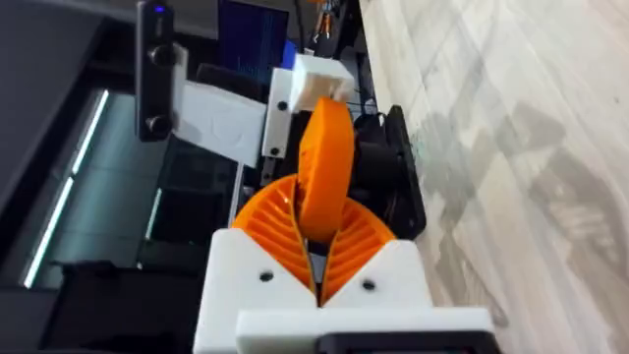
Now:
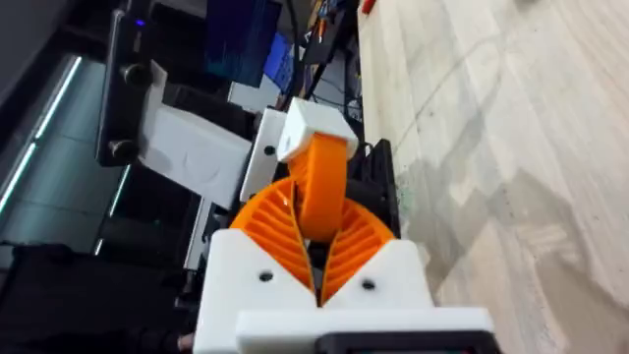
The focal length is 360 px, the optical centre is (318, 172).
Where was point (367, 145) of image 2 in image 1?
[380, 114]
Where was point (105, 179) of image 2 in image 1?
[138, 205]
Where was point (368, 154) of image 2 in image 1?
[382, 123]
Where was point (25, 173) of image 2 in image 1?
[66, 206]
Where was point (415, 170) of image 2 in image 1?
[426, 125]
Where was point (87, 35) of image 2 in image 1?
[113, 68]
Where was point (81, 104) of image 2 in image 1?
[111, 135]
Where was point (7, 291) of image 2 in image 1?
[61, 307]
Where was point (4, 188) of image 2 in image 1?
[47, 221]
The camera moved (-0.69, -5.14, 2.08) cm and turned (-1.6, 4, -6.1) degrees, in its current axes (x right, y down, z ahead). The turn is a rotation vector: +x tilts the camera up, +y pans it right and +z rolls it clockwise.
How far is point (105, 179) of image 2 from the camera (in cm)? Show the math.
Same point in image 1: (138, 205)
Lens distortion: small
With the camera's turn undone = (138, 205) rotated by (1.6, -4, 6.1) degrees = (104, 175)
Parallax in y = 175 − 179 = -4 px, too small to triangulate
Depth by eye ≈ 360.0 cm
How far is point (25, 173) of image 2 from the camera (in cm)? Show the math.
Same point in image 1: (66, 206)
Lens distortion: small
With the camera's turn undone = (66, 206) rotated by (1.6, -4, 6.1) degrees = (25, 168)
Parallax in y = 168 − 173 = -5 px, too small to triangulate
Depth by eye ≈ 338.1 cm
